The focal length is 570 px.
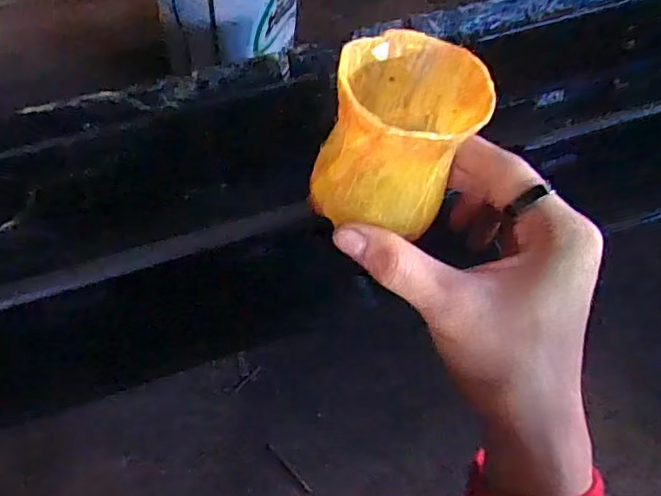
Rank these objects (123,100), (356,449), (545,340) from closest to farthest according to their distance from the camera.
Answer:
(545,340) < (123,100) < (356,449)

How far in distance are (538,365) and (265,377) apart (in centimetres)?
40.7

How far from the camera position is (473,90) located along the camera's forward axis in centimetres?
22.5

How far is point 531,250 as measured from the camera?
0.235 metres

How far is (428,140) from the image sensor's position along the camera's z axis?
20.0 cm

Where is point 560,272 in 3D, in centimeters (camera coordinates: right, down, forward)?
(8.9, 1.0, 23.0)

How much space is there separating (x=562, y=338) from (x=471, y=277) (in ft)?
0.134

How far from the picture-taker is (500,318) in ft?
0.755

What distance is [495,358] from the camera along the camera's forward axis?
0.230 meters

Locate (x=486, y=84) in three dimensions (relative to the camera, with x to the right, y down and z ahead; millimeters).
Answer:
(59, -62, 220)

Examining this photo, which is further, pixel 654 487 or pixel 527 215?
pixel 654 487

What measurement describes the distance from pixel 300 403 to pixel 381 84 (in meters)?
0.420

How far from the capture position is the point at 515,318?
0.229 metres

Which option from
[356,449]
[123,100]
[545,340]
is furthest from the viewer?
[356,449]

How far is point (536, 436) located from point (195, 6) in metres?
0.555

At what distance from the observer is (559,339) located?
0.753ft

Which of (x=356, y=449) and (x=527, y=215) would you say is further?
(x=356, y=449)

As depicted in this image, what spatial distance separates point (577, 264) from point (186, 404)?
0.463 m

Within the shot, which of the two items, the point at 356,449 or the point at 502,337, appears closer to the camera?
the point at 502,337

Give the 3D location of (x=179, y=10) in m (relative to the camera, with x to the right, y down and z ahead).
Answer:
(-0.168, -0.263, 0.619)

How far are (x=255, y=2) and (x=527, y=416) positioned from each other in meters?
0.526

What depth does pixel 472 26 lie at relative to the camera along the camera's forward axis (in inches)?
17.85

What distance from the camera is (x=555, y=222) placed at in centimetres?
23.4
